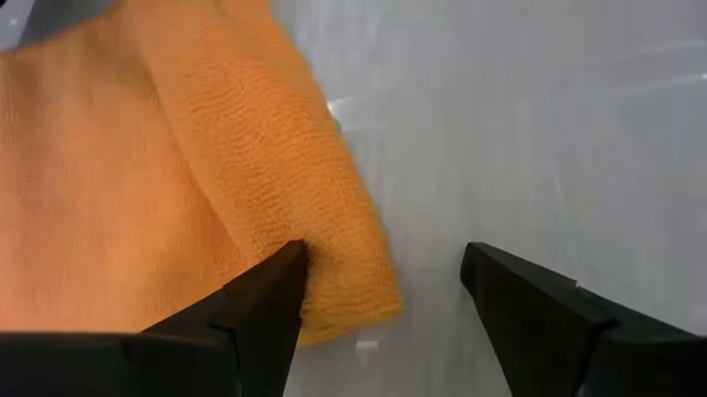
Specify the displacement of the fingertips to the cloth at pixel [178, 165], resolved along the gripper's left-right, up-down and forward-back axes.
left 0.076 m, up 0.023 m, forward 0.031 m

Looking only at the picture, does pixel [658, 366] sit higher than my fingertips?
no

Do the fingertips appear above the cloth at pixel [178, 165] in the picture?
no

